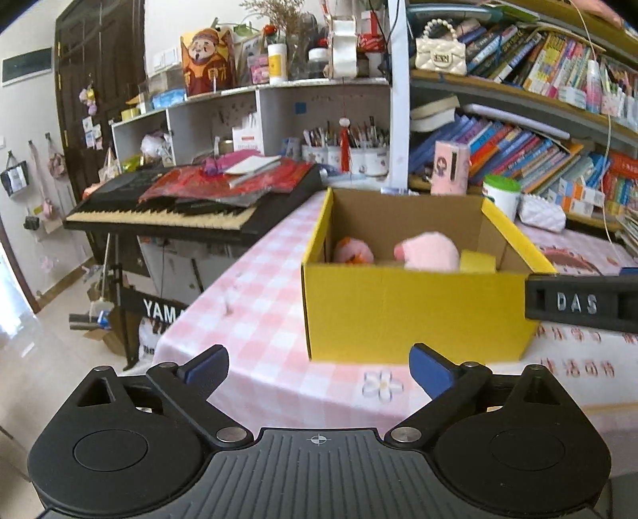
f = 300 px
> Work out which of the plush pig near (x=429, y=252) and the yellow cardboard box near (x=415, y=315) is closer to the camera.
yellow cardboard box
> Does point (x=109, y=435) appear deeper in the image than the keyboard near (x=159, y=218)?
no
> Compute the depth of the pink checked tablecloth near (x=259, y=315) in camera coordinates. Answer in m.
0.364
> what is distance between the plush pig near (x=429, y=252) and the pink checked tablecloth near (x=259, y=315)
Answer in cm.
22.0
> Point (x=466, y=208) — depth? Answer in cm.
39.3
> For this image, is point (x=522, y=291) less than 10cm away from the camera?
no
